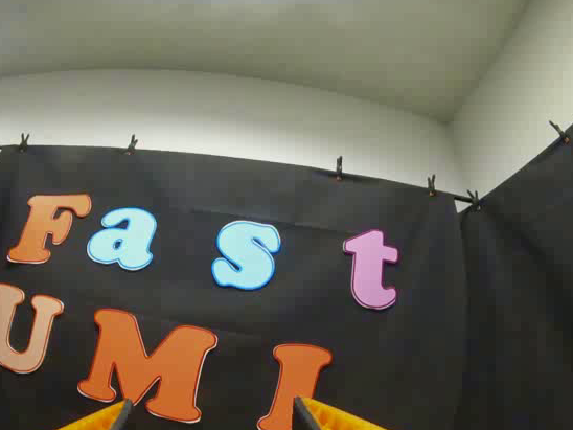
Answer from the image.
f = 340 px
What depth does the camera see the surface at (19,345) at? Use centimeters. 65.1 cm
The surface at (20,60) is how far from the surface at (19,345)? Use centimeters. 253.9 cm
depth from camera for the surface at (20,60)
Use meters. 1.843 m
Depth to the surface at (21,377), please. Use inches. 24.1 in
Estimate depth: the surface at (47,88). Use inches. 79.7 in
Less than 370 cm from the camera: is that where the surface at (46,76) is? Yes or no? yes
